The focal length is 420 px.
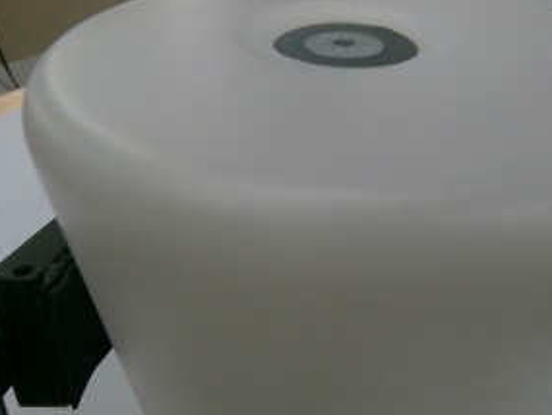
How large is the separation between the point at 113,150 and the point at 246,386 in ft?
0.125

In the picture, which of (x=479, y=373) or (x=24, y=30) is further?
(x=24, y=30)

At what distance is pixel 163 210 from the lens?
5.0 centimetres

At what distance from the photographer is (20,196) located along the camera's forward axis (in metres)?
0.250

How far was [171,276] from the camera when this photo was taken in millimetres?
54

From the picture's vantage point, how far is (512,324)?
0.169 feet

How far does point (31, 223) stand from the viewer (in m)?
0.231

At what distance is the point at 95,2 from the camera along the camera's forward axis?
4.733 feet

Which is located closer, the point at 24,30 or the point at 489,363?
the point at 489,363

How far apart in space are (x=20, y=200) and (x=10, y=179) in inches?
1.06

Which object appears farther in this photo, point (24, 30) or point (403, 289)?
point (24, 30)

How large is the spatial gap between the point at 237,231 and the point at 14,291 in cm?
4.6

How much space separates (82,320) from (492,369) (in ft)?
0.223

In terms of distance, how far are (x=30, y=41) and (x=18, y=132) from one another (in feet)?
4.324

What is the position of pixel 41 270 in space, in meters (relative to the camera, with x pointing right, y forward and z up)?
(-0.040, 0.071, -0.011)

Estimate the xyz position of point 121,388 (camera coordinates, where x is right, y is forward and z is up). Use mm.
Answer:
(-58, 158, -68)

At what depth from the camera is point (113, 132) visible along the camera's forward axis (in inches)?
2.09

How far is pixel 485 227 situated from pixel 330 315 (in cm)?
2.0

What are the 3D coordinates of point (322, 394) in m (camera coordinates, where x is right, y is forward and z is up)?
(0.007, 0.060, -0.026)

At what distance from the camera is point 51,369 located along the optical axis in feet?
0.243

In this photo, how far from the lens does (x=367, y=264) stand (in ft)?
0.154
